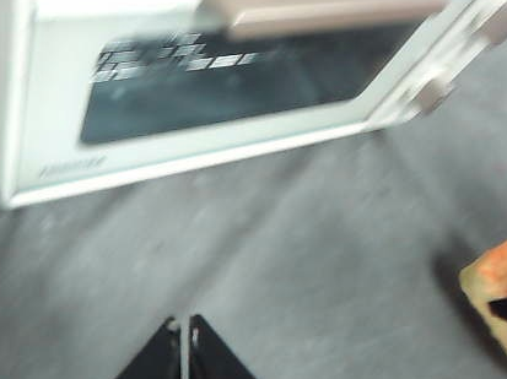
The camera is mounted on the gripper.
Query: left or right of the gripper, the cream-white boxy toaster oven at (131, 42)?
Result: Left.
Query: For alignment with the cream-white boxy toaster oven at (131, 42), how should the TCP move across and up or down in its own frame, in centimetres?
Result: 2.5 cm to the left, 4.9 cm up.
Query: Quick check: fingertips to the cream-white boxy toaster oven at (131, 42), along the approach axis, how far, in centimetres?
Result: 15.5 cm.
